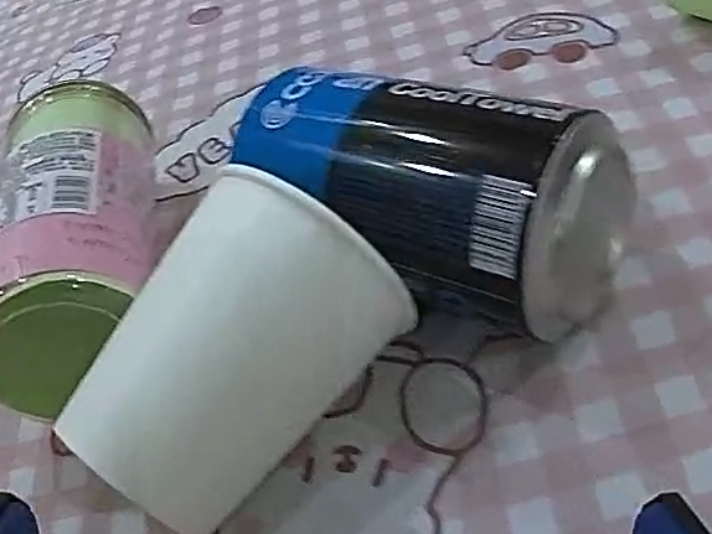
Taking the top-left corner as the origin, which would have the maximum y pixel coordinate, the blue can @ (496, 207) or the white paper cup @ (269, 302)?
The white paper cup
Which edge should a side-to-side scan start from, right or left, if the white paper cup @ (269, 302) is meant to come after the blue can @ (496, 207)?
Right
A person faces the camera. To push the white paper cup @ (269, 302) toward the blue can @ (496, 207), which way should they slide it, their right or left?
Left
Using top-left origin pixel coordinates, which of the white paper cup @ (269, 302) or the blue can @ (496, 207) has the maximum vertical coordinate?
The white paper cup
